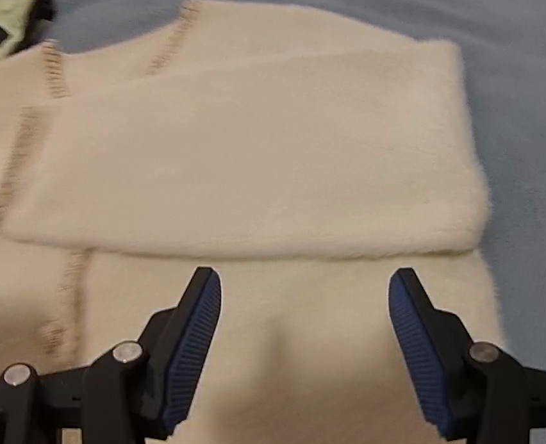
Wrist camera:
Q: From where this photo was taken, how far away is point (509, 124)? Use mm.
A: about 248 mm
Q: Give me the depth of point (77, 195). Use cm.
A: about 27.4 cm
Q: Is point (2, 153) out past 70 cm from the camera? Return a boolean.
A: false
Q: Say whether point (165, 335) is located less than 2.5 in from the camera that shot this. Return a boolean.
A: false
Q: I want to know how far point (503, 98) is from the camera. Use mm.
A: about 259 mm
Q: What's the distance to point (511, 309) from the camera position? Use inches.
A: about 7.6 in
